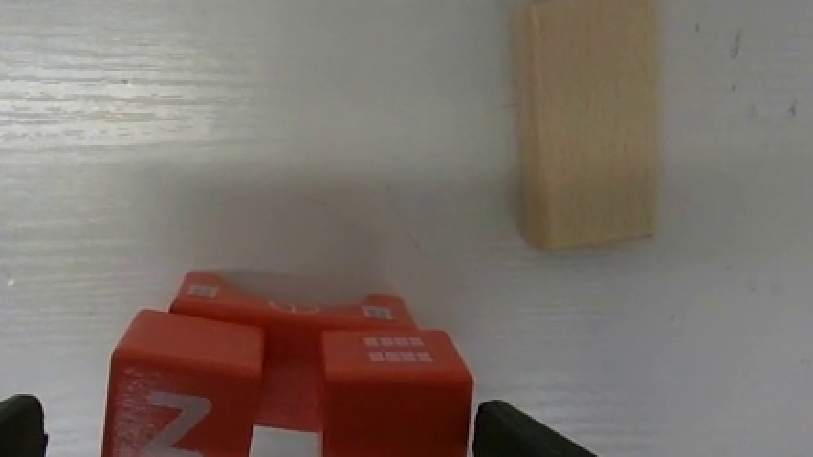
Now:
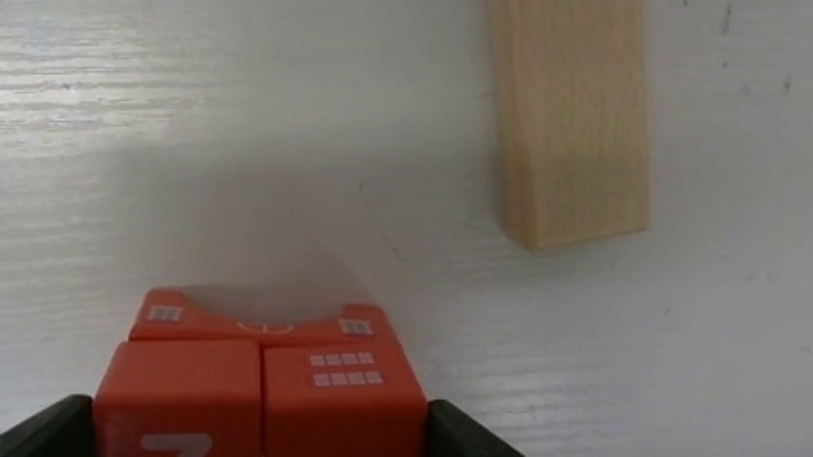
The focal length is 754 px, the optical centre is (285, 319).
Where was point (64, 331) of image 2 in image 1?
[107, 307]
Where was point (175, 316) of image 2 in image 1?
[211, 294]
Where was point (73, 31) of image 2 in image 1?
[134, 32]
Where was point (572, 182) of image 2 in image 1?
[585, 189]
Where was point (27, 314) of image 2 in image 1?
[75, 289]
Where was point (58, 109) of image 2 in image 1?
[116, 102]
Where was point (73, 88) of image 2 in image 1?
[130, 84]
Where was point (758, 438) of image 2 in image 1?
[757, 445]
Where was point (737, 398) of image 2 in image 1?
[737, 405]
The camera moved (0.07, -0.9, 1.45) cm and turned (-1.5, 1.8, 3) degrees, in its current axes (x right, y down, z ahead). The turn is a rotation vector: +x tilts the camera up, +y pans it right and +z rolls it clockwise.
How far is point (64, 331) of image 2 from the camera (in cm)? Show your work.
In image 1: (107, 307)
Lens distortion: small
Without the rotation = (107, 307) rotated by (1.5, -1.8, -3) degrees = (81, 297)
Shift in y = 297 − 331 = -34 px
Pixels from centre = 297 − 319 = -22 px
Depth = (focal length × move down − pixels from centre × move ahead) ÷ shift = (754 × (-0.9) − (-22) × 1.45) ÷ (-34) = (-678.6 − (-31.9)) ÷ (-34) = -646.7 ÷ (-34) = 19.0 cm
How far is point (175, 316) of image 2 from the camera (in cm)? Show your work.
In image 1: (211, 294)
Lens distortion: small
Without the rotation = (211, 294) rotated by (1.5, -1.8, -3) degrees = (185, 279)
Shift in y = 279 − 316 = -37 px
Pixels from centre = 279 − 319 = -40 px
Depth = (focal length × move down − pixels from centre × move ahead) ÷ shift = (754 × (-0.9) − (-40) × 1.45) ÷ (-37) = (-678.6 − (-58)) ÷ (-37) = -620.6 ÷ (-37) = 16.8 cm
